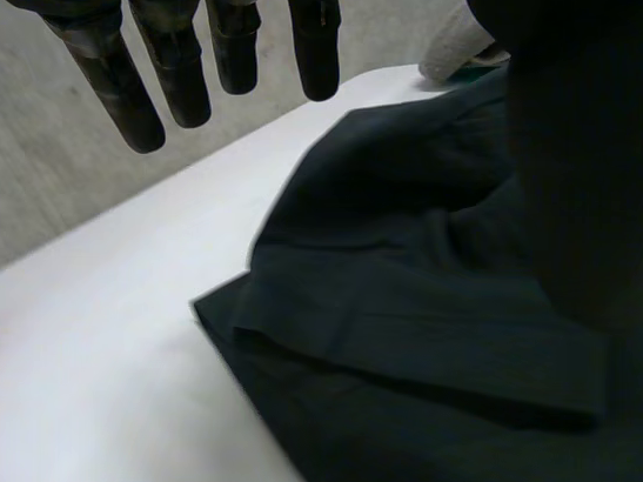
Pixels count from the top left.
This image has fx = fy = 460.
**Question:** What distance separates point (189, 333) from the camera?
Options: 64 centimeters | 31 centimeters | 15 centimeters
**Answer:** 31 centimeters

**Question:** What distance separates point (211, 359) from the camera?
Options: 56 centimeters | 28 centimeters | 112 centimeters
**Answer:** 28 centimeters

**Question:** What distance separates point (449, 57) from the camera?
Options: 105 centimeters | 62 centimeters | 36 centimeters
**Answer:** 62 centimeters

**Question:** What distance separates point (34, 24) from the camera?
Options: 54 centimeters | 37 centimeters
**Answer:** 54 centimeters

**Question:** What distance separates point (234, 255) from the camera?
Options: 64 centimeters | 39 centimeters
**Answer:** 39 centimeters

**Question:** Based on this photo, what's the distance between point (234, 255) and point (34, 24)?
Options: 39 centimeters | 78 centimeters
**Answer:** 39 centimeters

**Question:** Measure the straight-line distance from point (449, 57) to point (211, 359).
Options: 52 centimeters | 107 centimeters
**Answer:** 52 centimeters

